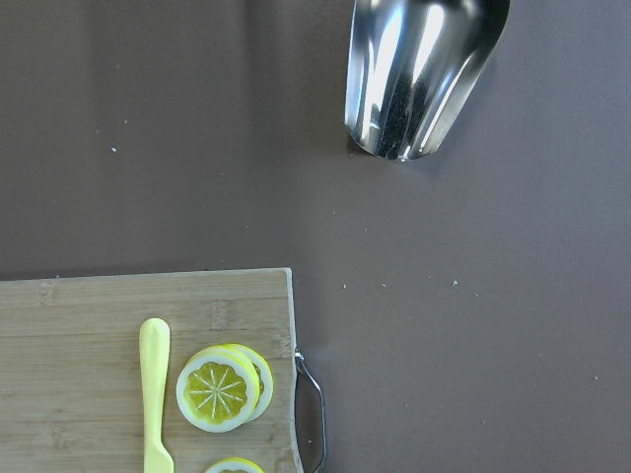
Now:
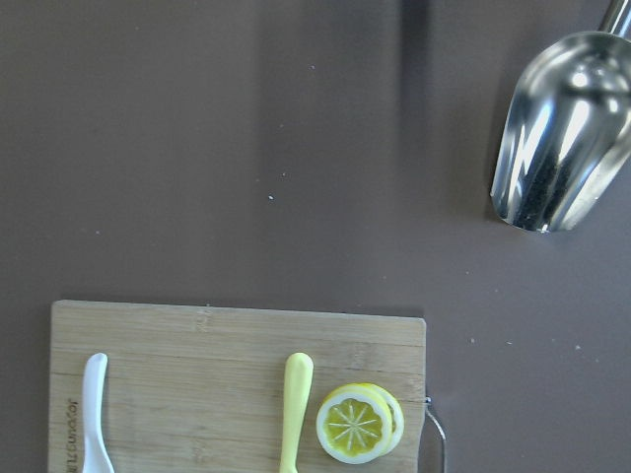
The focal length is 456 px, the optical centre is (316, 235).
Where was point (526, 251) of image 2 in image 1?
[395, 184]
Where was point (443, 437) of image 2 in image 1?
[320, 393]
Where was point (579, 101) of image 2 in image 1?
[432, 7]
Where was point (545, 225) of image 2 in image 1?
[407, 150]
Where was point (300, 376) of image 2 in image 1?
[154, 344]
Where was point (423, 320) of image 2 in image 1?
[288, 269]
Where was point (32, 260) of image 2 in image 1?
out of view
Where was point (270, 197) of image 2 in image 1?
[113, 149]
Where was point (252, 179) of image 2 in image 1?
[91, 130]
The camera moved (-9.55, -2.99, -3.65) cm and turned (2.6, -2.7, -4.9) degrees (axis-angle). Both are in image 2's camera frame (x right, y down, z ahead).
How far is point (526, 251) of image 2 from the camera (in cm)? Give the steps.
Same point in image 1: (395, 184)
Lens distortion: small
Without the rotation = (395, 184) rotated by (-2.6, 2.7, 4.9) degrees = (420, 212)
Shift in x = 420 - 526 = -106 px
Pixels from centre = 420 - 316 = 104 px
Depth = (focal length * move right - pixels from centre * move ahead) / shift = (456 * (-9.55) - 104 * (-3.65)) / (-106) = (-4354.8 - (-379.6)) / (-106) = -3975.2 / (-106) = 37.5 cm
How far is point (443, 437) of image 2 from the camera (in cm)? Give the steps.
Same point in image 1: (320, 393)
Lens distortion: small
Without the rotation = (320, 393) rotated by (-2.6, 2.7, 4.9) degrees = (327, 417)
Shift in x = 327 - 443 = -116 px
Pixels from centre = 327 - 316 = 11 px
Depth = (focal length * move right - pixels from centre * move ahead) / shift = (456 * (-9.55) - 11 * (-3.65)) / (-116) = (-4354.8 - (-40.15)) / (-116) = -4314.65 / (-116) = 37.2 cm
